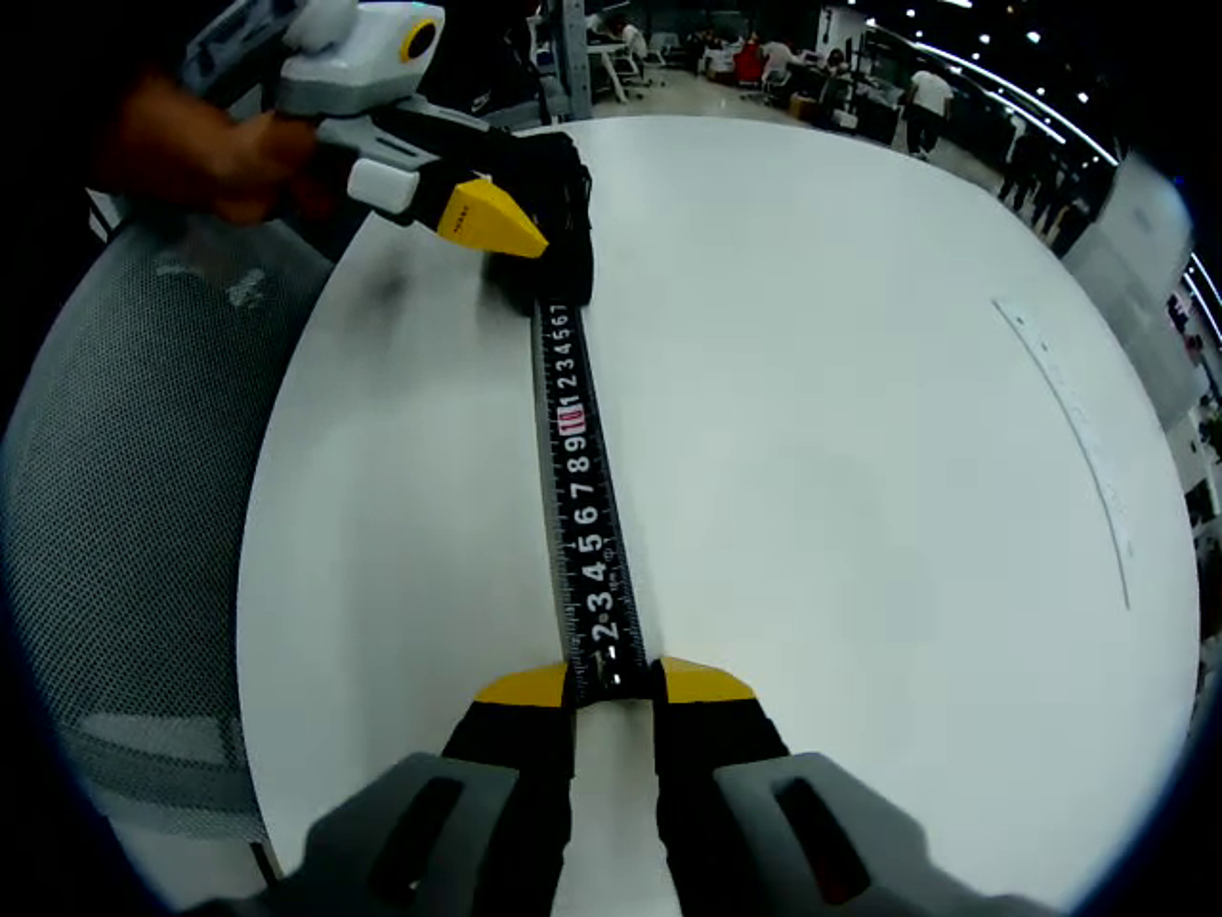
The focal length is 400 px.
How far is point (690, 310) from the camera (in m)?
0.199
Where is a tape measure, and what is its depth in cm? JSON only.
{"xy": [596, 602], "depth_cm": 12.0}
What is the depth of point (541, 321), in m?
0.184
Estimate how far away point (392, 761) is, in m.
0.107
